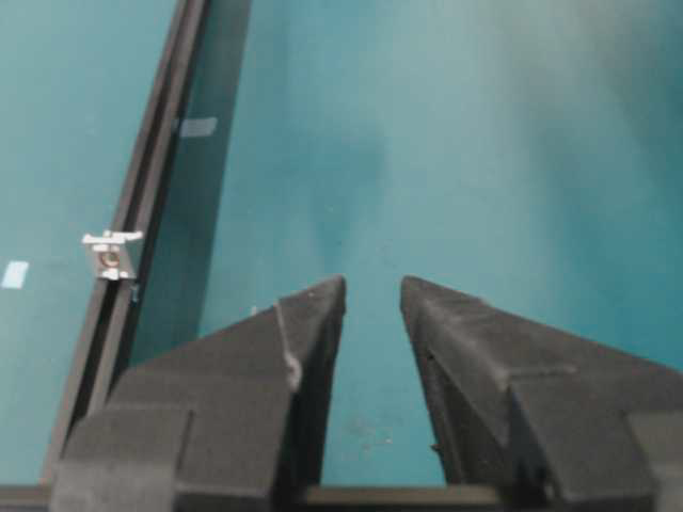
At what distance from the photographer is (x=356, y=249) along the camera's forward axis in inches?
16.15

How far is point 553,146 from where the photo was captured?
47.5cm

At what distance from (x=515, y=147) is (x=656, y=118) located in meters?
0.115

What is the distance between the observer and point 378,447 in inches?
13.02

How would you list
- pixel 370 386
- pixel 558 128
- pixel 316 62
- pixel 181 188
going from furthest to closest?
1. pixel 316 62
2. pixel 558 128
3. pixel 181 188
4. pixel 370 386

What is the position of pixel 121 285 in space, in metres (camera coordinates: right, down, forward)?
(-0.106, 0.010, 0.340)

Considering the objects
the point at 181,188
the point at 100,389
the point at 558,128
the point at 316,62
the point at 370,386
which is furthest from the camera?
the point at 316,62

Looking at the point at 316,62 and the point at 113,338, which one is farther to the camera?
the point at 316,62

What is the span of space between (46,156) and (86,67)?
0.316 ft

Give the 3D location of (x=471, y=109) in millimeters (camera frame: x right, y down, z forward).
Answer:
(96, -113, 498)

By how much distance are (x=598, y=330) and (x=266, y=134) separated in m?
0.246

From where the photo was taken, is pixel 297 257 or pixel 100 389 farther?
pixel 297 257

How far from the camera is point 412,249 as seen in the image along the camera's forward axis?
1.350ft

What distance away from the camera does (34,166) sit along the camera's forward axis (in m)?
0.442

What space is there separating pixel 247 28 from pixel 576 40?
265mm

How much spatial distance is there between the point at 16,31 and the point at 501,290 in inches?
16.41

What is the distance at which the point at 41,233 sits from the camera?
407 mm

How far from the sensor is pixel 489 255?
1.345 ft

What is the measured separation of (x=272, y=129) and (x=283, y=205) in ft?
0.238

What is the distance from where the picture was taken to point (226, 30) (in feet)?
1.801

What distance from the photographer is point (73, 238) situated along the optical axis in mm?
406

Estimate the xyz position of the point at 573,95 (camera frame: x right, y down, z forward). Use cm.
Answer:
(17.5, -12.6, 51.3)
